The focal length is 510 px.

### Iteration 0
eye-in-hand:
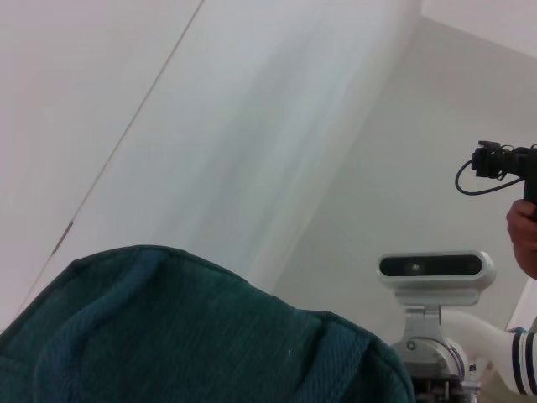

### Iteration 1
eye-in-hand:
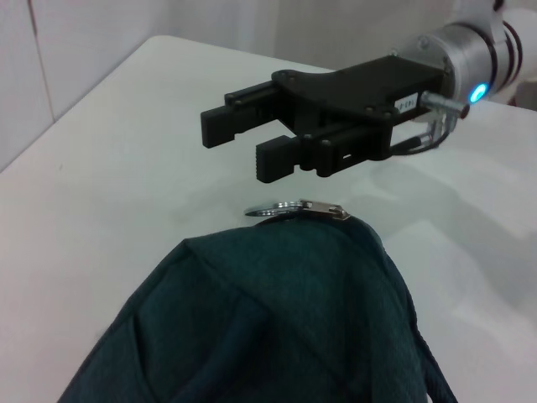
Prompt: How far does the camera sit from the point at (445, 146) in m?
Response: 0.6

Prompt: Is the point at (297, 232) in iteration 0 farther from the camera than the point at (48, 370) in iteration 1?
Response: Yes.

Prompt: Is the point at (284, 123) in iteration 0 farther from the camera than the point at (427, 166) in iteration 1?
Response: Yes.

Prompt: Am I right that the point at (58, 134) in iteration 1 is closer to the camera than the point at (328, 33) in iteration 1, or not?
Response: Yes.

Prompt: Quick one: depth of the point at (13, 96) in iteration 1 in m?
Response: 0.5

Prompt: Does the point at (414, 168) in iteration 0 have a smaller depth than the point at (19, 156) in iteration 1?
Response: No.

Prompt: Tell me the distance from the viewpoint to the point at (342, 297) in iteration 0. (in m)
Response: 1.7

